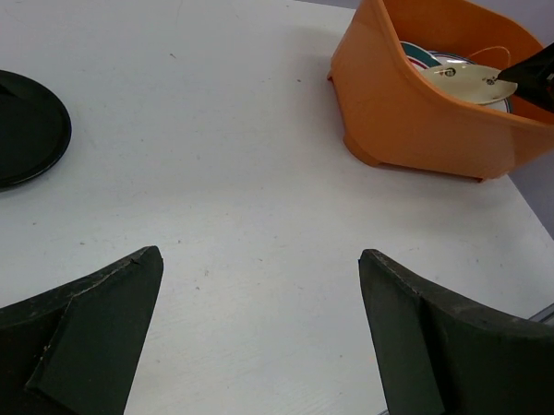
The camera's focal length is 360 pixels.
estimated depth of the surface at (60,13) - 0.482 meters.
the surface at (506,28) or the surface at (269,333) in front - The surface at (269,333).
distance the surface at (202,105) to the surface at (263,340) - 0.316 meters.
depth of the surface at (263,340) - 0.375 meters.
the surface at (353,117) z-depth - 0.545 meters.
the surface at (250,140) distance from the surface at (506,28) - 0.529 meters.
